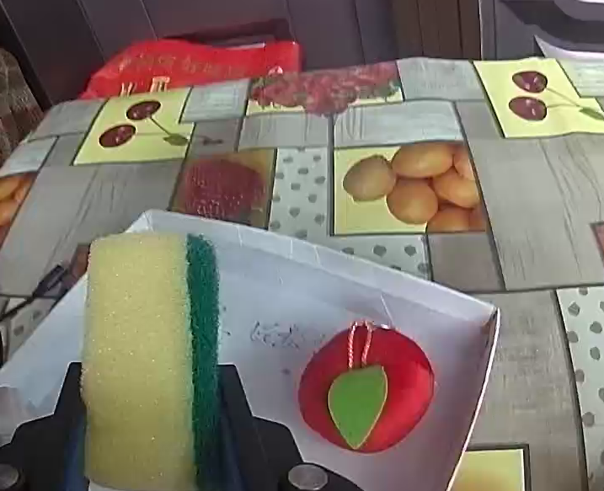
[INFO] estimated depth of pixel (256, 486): 0.077 m
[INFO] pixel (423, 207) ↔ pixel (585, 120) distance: 0.204 m
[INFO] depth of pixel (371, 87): 0.498 m
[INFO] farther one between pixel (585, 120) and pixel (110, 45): Pixel (110, 45)
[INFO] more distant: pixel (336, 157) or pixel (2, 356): Pixel (336, 157)
